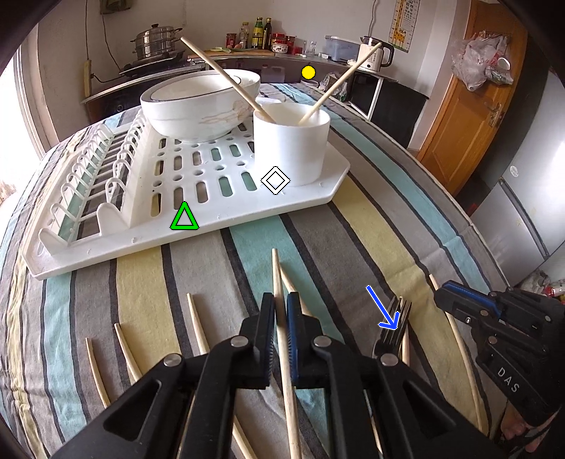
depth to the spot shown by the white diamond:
19.1 cm.
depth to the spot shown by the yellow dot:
121.8 cm.
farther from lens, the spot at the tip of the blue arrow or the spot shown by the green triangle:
The spot shown by the green triangle.
